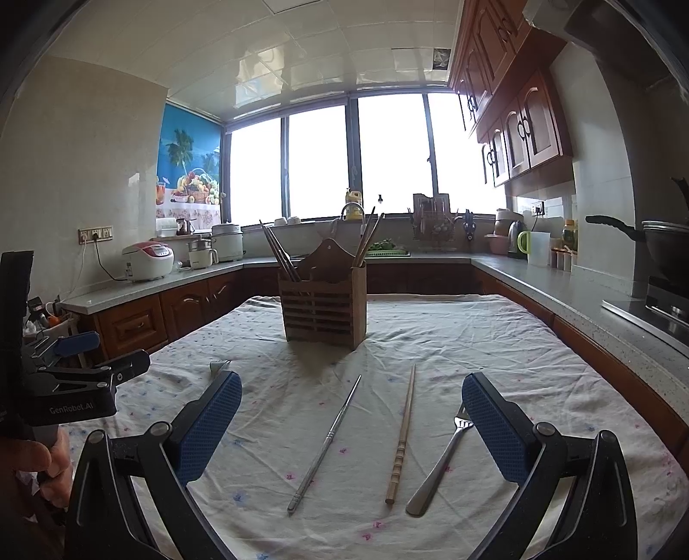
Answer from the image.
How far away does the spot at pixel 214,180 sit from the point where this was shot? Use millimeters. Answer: 2159mm
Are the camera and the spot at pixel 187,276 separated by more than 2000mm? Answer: no
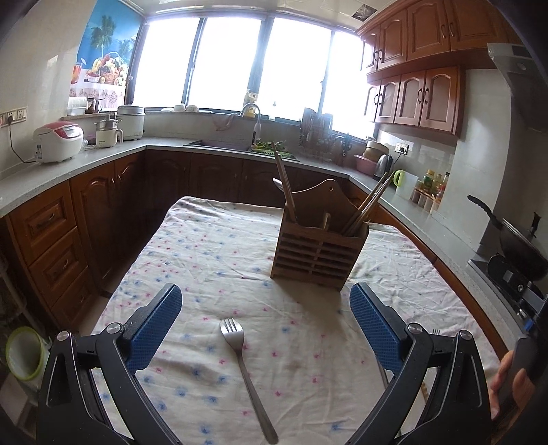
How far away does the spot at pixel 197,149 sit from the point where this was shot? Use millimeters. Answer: 1246mm
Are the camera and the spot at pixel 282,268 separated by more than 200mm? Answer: yes
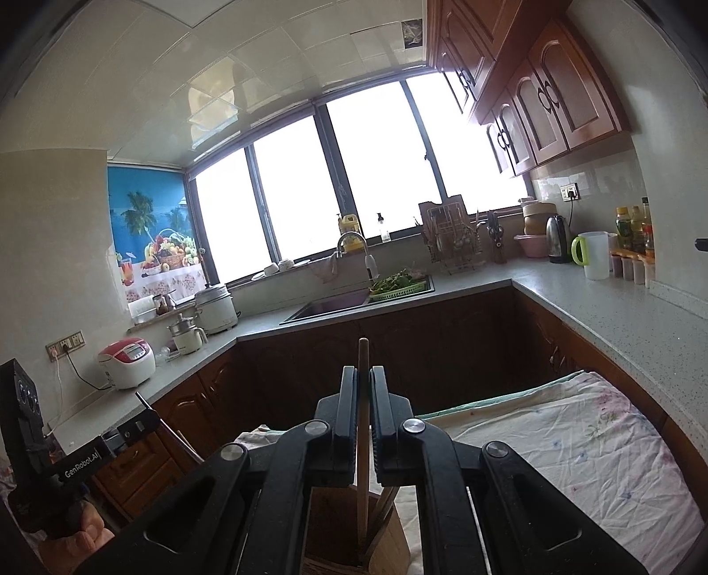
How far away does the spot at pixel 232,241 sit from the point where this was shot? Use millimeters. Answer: 2087mm
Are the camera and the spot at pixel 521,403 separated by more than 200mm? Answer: yes
